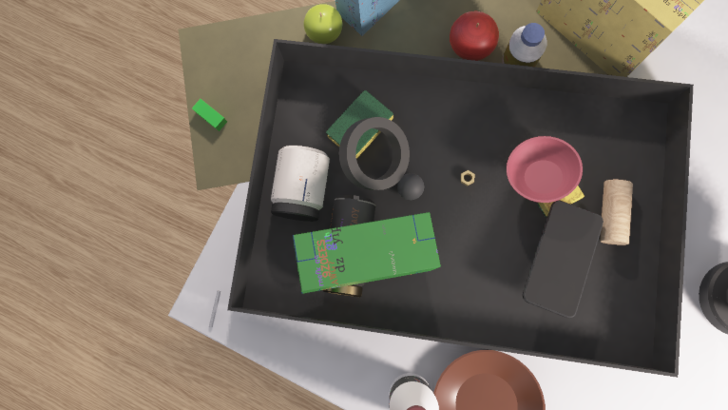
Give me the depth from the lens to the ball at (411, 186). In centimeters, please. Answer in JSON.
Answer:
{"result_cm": 93.2}
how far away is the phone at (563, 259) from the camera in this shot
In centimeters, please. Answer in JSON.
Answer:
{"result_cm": 89.8}
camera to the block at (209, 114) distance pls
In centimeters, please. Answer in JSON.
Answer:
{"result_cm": 98.3}
